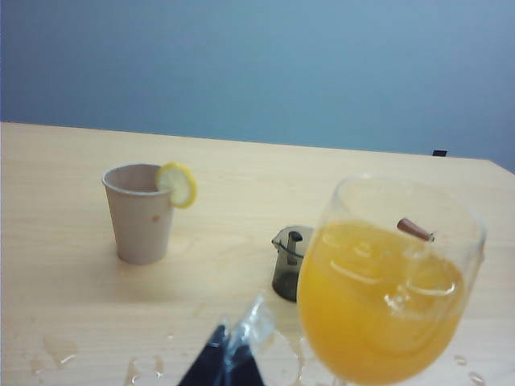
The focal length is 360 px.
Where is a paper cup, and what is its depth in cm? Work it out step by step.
Pixel: (142, 211)
Edges: (131, 164), (151, 261)
Span in the image = sqrt((151 - 131)^2 + (261 - 164)^2) = 99 px
Actual span ≈ 10.9 cm
Depth = focal length * actual span / span in the image = 360 * 10.9 / 99 = 39.6 cm
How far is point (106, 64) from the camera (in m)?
1.61
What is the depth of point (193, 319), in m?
0.34
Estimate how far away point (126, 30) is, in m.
1.57
